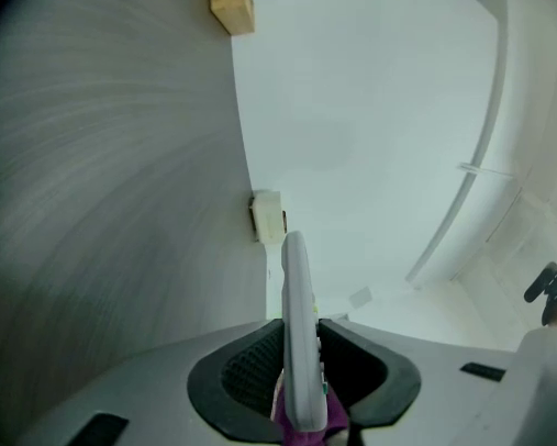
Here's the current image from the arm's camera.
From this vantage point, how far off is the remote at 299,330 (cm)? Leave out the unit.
9.0
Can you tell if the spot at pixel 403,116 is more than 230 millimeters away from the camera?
yes
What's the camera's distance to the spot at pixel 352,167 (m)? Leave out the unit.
0.714
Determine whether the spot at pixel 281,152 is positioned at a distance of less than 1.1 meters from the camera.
yes
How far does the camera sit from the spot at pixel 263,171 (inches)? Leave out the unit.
28.6
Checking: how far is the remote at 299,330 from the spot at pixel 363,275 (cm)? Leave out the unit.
138.3
